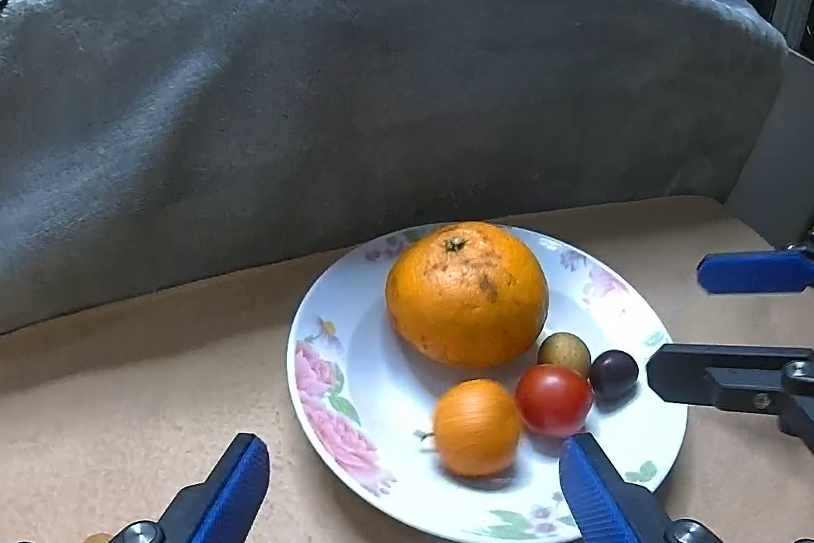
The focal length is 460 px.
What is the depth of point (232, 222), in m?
0.202
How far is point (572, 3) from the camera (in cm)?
19.6
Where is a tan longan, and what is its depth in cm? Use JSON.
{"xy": [564, 353], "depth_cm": 20.0}
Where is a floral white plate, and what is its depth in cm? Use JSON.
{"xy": [647, 464], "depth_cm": 16.0}
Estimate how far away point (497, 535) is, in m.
0.138
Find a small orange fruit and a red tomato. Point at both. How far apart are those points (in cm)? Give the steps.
Small orange fruit: at (477, 428), depth ≈ 16.4 cm
Red tomato: at (554, 400), depth ≈ 17.9 cm
Gap across the image ≈ 3.4 cm
Depth gap = 17.9 - 16.4 = 1.5 cm
Total distance = sqrt(gap across the image^2 + depth gap^2) = sqrt(3.4^2 + 1.5^2) = 3.7 cm
